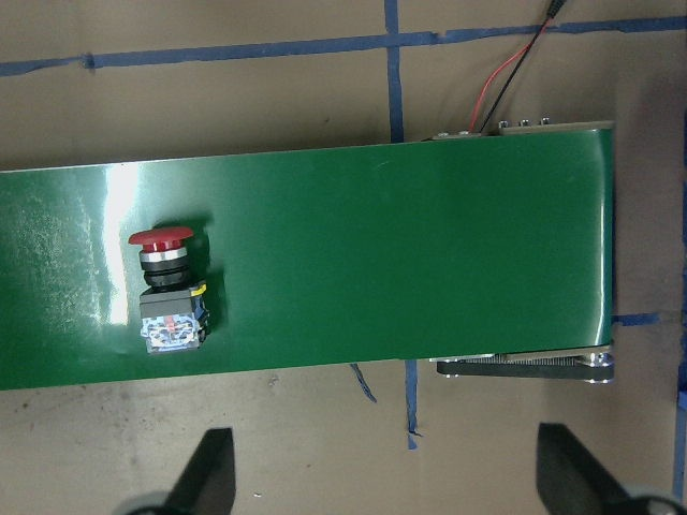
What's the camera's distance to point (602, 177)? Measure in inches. 13.2 inches
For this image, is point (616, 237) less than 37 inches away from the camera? Yes
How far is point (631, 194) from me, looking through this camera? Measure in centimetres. 40.7 centimetres
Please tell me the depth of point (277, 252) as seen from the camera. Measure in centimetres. 33.8 centimetres
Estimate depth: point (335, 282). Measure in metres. 0.341 metres
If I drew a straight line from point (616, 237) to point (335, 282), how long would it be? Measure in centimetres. 24.4 centimetres
